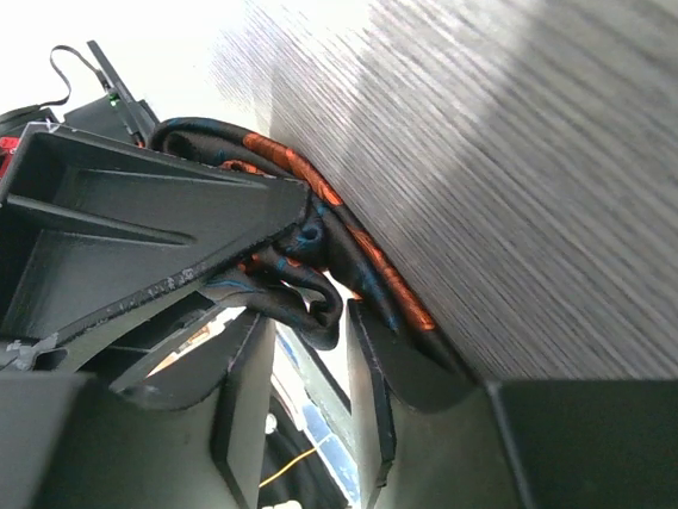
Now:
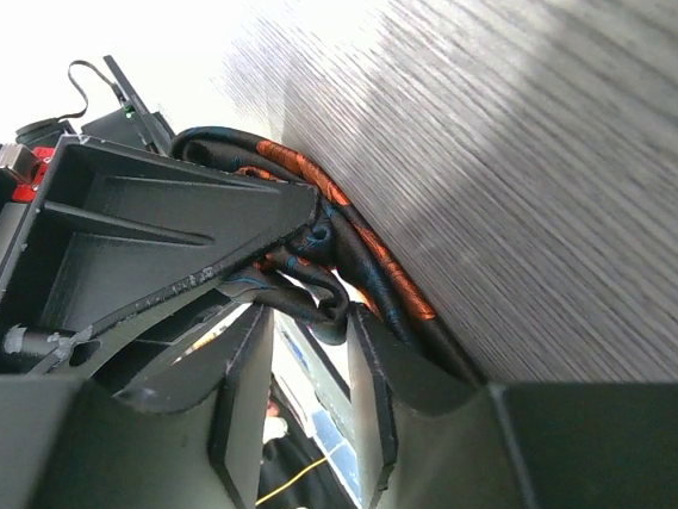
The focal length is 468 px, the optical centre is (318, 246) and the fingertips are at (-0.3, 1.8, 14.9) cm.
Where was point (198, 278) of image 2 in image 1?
[177, 280]
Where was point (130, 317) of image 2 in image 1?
[101, 323]
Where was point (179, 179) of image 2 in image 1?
[158, 173]
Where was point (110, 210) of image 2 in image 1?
[82, 206]
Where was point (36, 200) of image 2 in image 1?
out of view
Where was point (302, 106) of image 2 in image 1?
[289, 94]
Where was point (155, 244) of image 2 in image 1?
[131, 244]
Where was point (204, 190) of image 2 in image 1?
[185, 185]
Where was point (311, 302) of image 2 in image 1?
[302, 306]
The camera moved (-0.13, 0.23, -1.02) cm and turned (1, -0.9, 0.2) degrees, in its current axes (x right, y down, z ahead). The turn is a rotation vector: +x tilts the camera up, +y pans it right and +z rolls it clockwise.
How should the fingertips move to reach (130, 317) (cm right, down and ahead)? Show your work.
Match in image 1: (101, 323)
Lens distortion: small
Without the rotation = (101, 323) rotated by (-1, 0.9, -0.2) degrees = (110, 332)
Disparity in x = 110 - 130 = -20 px
Pixels from centre = 110 - 318 = -208 px
Depth = (focal length * move right - pixels from centre * move ahead) / disparity = (468 * (-0.13) - (-208) * (-1.02)) / (-20) = (-60.84 - 212.16) / (-20) = -273 / (-20) = 13.7 cm
Right of the camera = (x - centre x) * depth / focal length = (130 - 318) * 13.7 / 468 = -5.5 cm
Down from the camera = (y - centre y) * depth / focal length = (317 - 246) * 13.7 / 468 = 2.1 cm
Offset = (right, down, depth) - fingertips = (-5.5, 2.1, 13.7) - (-0.3, 1.8, 14.9) = (-5.2, 0.3, -1.2) cm
Would closing now pinch that exact spot? no
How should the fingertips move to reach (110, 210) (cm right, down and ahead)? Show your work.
Match in image 1: (82, 206)
Lens distortion: small
Without the rotation = (82, 206) rotated by (-1, 0.9, -0.2) degrees = (91, 215)
Disparity in x = 91 - 110 = -19 px
Pixels from centre = 91 - 318 = -227 px
Depth = (focal length * move right - pixels from centre * move ahead) / disparity = (468 * (-0.13) - (-227) * (-1.02)) / (-19) = (-60.84 - 231.54) / (-19) = -292.38 / (-19) = 15.4 cm
Right of the camera = (x - centre x) * depth / focal length = (110 - 318) * 15.4 / 468 = -6.8 cm
Down from the camera = (y - centre y) * depth / focal length = (210 - 246) * 15.4 / 468 = -1.2 cm
Offset = (right, down, depth) - fingertips = (-6.8, -1.2, 15.4) - (-0.3, 1.8, 14.9) = (-6.5, -3.0, 0.5) cm
Would closing now pinch that exact spot? no
